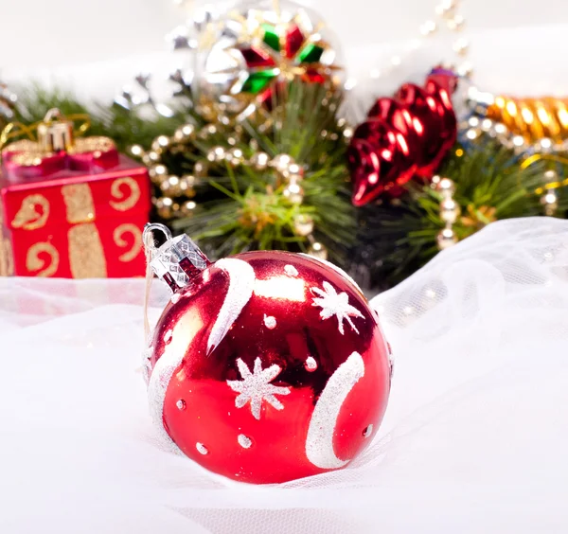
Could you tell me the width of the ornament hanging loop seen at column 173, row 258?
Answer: 0.012 m.
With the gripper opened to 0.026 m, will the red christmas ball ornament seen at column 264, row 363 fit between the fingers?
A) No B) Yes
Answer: A)
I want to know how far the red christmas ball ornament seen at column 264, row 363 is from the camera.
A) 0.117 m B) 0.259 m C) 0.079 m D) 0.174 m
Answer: B)
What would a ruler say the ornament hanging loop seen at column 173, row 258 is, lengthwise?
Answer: 0.018 m.
